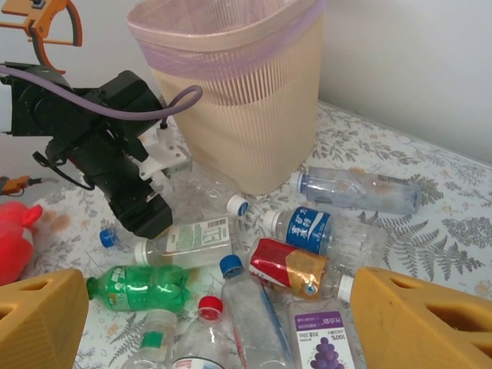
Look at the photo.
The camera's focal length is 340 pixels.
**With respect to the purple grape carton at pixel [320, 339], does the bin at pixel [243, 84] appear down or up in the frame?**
Up.

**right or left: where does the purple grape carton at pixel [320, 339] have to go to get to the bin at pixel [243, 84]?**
Left.

